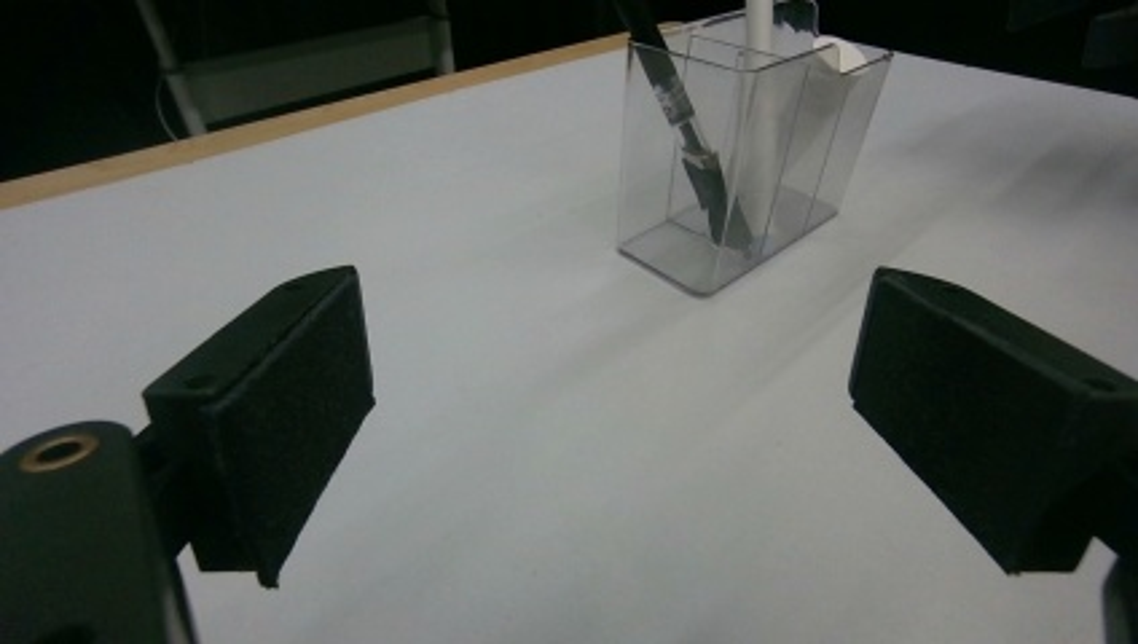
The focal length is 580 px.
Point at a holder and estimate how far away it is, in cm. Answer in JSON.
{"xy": [785, 108], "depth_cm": 22.8}
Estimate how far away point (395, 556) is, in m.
0.172
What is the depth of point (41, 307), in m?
0.264
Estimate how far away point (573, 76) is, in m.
0.514
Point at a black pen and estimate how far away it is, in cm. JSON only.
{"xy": [701, 159], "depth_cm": 23.2}
